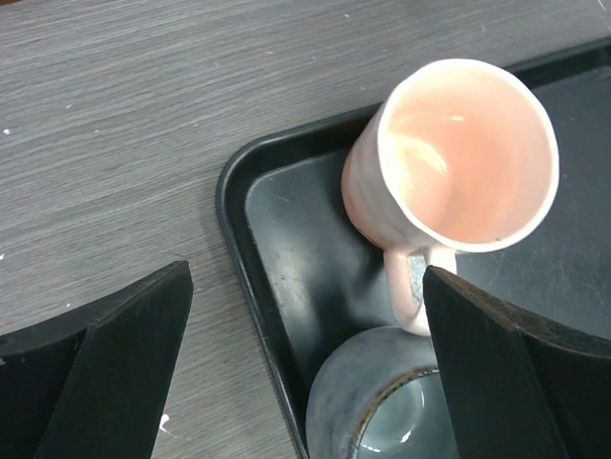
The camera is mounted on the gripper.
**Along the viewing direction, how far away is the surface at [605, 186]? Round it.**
about 28 centimeters

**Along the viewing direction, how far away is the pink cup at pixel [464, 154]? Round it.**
about 23 centimeters

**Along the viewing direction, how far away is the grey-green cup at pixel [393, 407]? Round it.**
about 23 centimeters

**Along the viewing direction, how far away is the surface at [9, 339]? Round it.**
about 8 centimeters

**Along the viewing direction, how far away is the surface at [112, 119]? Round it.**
about 24 centimeters

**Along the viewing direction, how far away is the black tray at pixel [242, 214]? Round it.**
about 24 centimeters

